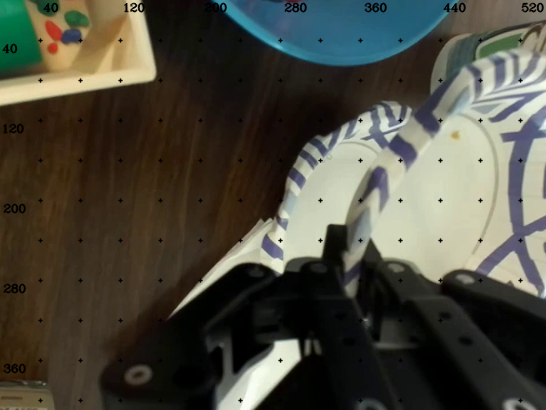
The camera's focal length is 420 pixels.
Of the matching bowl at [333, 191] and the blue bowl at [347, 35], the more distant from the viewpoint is the matching bowl.
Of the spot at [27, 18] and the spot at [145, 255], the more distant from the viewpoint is the spot at [145, 255].
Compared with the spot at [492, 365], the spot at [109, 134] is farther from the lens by 11.0 cm.
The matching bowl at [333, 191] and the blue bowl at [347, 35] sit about 10.6 cm from each other.
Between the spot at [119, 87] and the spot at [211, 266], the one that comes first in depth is the spot at [119, 87].
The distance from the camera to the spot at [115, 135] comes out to 19.1 cm.
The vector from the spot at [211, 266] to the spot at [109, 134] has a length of 9.4 cm.
